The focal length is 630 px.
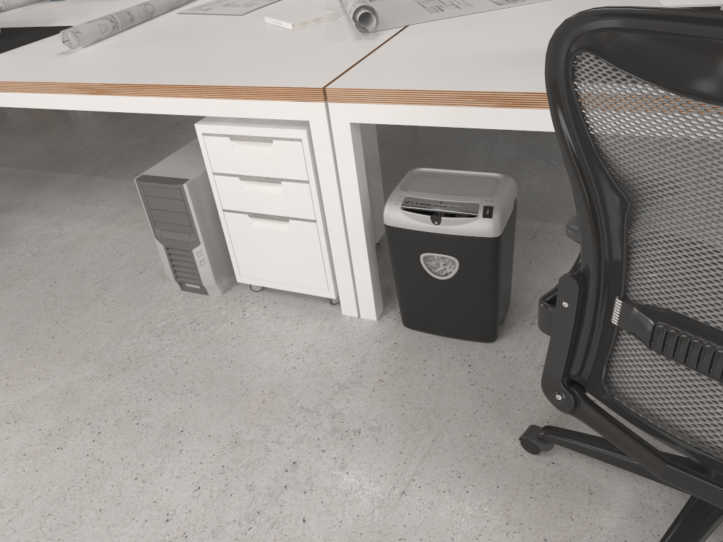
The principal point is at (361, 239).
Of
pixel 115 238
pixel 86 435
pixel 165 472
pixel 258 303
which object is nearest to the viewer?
pixel 165 472

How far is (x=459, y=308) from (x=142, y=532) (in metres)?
0.99

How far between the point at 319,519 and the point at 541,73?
1.18m

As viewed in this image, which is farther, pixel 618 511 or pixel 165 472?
pixel 165 472

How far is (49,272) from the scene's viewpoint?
2.53 metres

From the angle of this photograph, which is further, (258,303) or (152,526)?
(258,303)

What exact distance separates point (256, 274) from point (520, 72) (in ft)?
3.57

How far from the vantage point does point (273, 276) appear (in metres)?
2.10

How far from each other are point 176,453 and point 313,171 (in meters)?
0.85

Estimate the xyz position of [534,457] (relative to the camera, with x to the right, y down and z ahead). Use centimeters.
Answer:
(41, 52, 150)

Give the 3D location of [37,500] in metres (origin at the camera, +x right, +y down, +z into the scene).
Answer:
(-0.81, 0.65, 1.57)

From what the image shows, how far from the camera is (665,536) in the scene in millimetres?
1185

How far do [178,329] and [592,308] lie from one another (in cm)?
148

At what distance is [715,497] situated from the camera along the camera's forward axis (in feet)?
2.94

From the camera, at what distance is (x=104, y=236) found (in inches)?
108

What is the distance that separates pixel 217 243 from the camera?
219 centimetres

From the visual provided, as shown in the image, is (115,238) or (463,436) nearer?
(463,436)

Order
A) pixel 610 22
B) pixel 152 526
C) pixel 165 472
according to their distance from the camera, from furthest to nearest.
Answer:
pixel 165 472 > pixel 152 526 > pixel 610 22

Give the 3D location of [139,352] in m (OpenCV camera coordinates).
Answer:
(-0.72, 0.37, 2.02)

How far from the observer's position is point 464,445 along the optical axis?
61.1 inches

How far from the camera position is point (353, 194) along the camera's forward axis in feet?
5.85

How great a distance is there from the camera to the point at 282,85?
1.70 metres

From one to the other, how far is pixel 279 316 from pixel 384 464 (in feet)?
2.34
